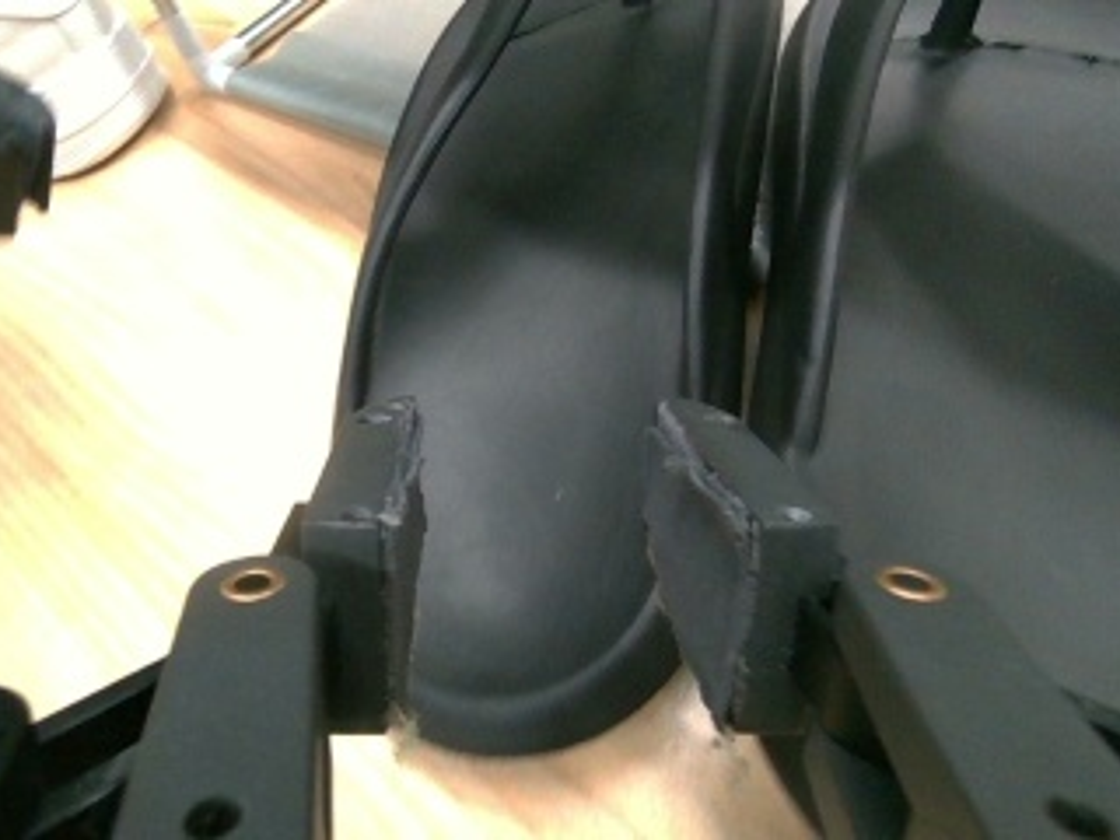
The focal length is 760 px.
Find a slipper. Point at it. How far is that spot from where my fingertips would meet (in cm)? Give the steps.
Where the fingertips would meet: at (534, 463), depth ≈ 11.2 cm
Slipper: at (554, 278), depth ≈ 19.3 cm
Forward = object depth - fingertip depth = 19.3 - 11.2 = 8.1 cm
Right of the fingertips ≈ 1.2 cm
Down from the fingertips ≈ -4.2 cm
Straight-line distance = sqrt(forward^2 + right^2 + down^2) = sqrt(8.1^2 + 1.2^2 + (-4.2)^2) = 9.2 cm
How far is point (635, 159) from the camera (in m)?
0.204
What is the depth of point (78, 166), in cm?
32.7
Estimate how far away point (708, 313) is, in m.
0.164
